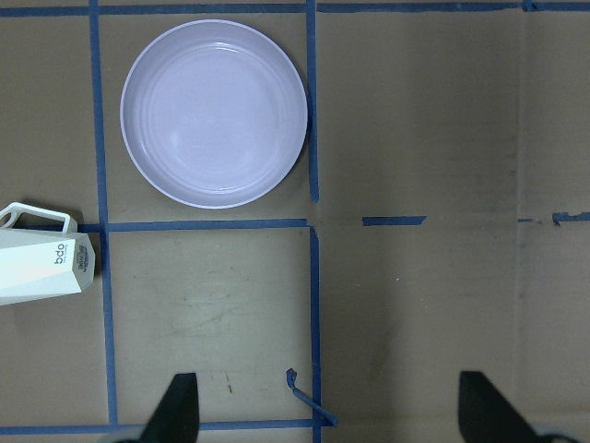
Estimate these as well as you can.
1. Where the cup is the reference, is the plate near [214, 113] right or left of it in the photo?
right
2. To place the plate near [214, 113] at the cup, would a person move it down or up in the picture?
down
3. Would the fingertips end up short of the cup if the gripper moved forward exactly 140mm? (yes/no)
Yes.
